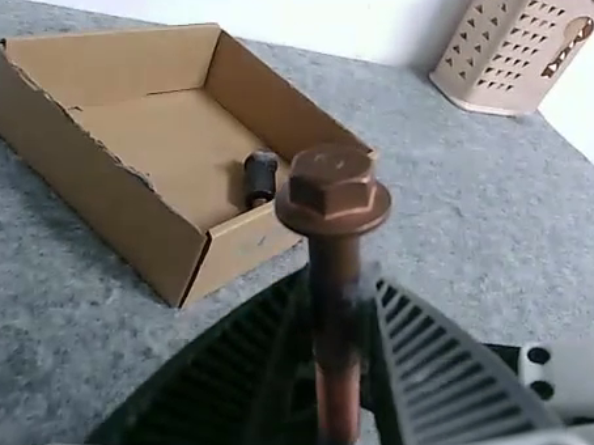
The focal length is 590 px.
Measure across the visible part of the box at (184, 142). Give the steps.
True size ~ 16.3 cm
Edge pixels: (76, 33), (288, 246)
Apparent size = sqrt((288 - 76)**2 + (246 - 33)**2) = 301 px
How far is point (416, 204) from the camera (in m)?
0.44
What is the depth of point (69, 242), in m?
0.28
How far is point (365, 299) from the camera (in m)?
0.12
